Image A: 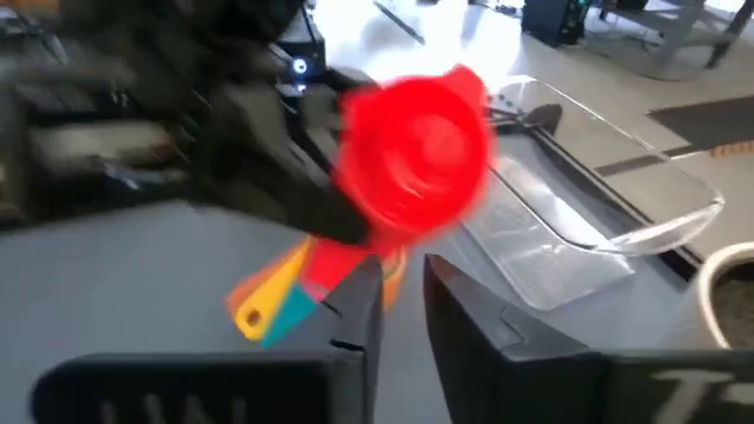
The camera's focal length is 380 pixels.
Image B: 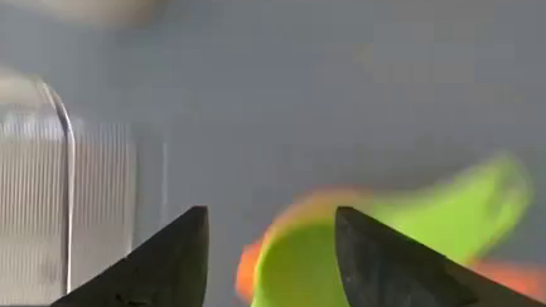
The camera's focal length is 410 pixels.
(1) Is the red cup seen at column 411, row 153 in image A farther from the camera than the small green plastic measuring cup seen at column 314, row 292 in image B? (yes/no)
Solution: no
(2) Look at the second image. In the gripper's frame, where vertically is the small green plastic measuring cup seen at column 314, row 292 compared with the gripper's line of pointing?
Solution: down: 8.4 cm
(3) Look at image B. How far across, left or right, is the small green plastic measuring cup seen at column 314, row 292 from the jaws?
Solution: right: 3.0 cm
